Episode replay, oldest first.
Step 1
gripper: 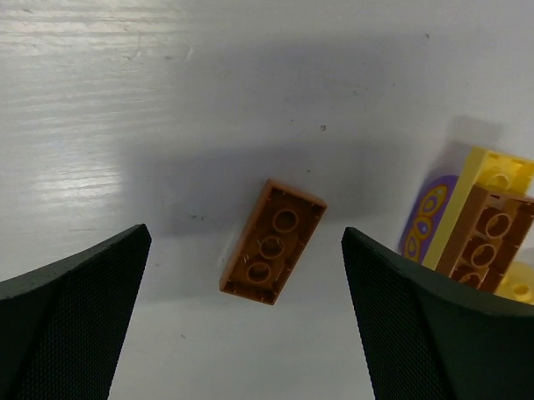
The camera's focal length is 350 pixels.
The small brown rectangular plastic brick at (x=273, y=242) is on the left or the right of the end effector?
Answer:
right
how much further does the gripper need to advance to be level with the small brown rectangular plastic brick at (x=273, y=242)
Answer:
approx. 11 millimetres
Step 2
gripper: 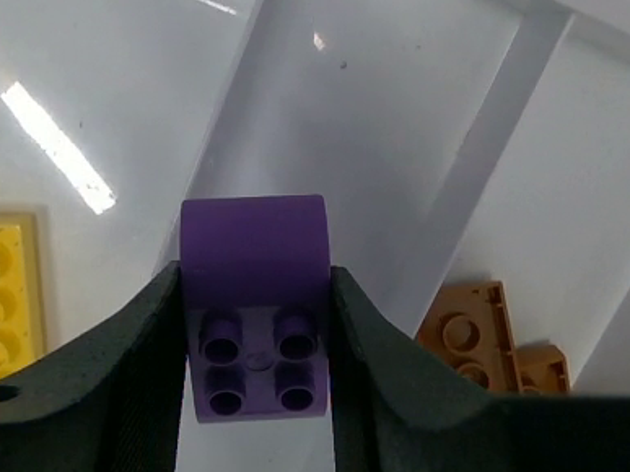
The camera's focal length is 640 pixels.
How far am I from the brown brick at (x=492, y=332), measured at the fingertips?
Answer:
approx. 102 millimetres
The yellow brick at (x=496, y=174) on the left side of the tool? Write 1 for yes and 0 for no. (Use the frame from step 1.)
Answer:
0
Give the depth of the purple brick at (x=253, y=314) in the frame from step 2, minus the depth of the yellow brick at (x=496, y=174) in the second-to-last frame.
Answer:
-21 millimetres
